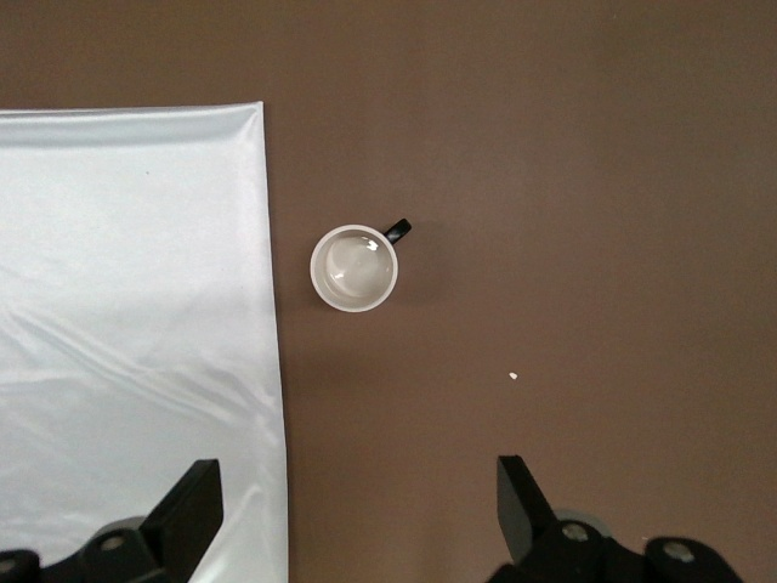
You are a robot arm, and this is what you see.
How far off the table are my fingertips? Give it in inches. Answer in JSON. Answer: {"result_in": 17.1}
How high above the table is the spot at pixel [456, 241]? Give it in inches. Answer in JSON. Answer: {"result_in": 0.0}
